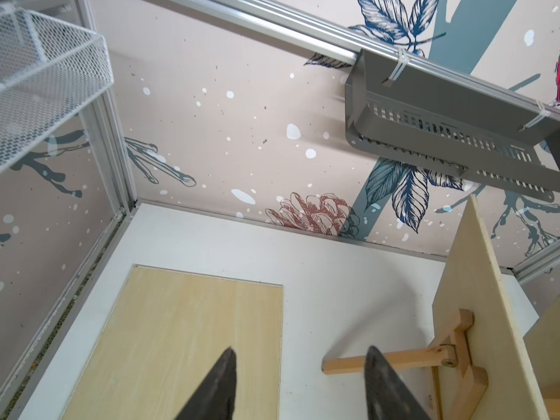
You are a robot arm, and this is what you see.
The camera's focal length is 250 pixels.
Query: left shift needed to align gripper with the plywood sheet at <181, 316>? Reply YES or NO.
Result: YES
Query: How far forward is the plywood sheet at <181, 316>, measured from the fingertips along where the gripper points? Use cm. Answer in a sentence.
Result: Along the tool axis, the plywood sheet at <181, 316> sits beyond the tool tip by 26.5 centimetres.
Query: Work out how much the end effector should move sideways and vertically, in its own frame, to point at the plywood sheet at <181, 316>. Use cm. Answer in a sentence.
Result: The in-plane displacement from the gripper axis to the plywood sheet at <181, 316> amounts to 21.3 centimetres left and 26.6 centimetres down.
